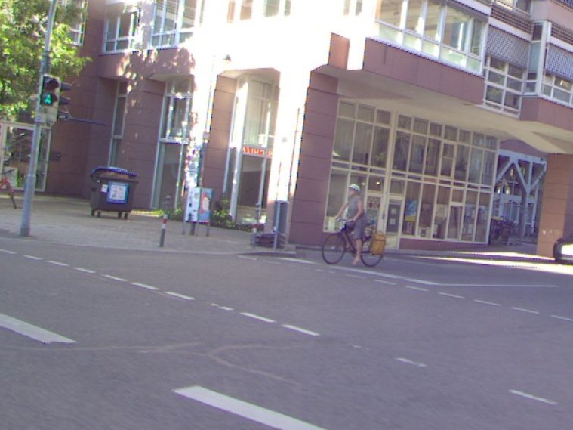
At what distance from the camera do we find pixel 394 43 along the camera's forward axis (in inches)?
856

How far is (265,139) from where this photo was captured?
26.7m

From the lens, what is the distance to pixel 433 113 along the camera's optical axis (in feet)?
93.7

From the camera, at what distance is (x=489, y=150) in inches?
1327

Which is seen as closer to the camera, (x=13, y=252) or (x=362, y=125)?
(x=13, y=252)

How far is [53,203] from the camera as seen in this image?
2849 cm

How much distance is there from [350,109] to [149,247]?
14.8m

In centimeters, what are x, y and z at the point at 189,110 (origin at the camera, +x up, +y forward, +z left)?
(372, 2874, 345)

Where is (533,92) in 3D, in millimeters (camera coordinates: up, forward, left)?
(4408, 26587, -9145)

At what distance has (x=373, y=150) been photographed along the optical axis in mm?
29785

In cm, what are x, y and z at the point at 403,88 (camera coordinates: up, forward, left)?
(383, 2321, -370)

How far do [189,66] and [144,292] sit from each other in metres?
18.3

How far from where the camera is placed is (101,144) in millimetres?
33362

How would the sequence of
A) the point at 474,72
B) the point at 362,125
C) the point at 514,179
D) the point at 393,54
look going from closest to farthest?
the point at 393,54 < the point at 474,72 < the point at 362,125 < the point at 514,179

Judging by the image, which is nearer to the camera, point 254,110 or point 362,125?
point 254,110

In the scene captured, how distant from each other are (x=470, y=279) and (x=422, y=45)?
28.3 ft

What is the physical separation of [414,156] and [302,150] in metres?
11.0

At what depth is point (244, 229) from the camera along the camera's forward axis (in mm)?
25888

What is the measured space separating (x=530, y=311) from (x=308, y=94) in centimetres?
1135

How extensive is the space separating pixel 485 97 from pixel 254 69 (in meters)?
8.08

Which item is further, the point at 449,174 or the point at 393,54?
the point at 449,174

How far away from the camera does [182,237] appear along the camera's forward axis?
1946 cm

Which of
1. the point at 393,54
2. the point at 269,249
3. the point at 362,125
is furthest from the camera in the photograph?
the point at 362,125
